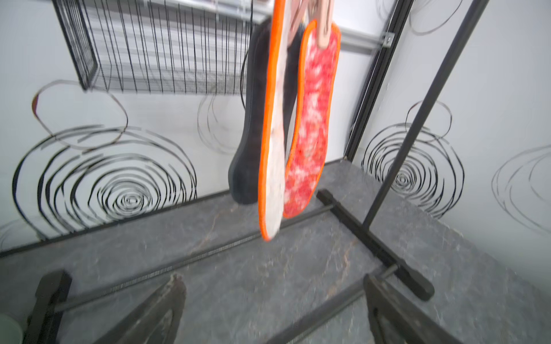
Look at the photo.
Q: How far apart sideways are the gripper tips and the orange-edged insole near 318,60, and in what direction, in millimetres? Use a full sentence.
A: In the left-right direction, the orange-edged insole near 318,60 is displaced from the claw by 45mm right.
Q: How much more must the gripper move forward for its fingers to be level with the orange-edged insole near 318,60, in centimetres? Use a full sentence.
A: Moving straight along its axis, the tool tip reaches the level of the orange-edged insole near 318,60 after 16cm.
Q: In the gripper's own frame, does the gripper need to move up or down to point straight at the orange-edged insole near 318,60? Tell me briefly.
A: The gripper should go up.
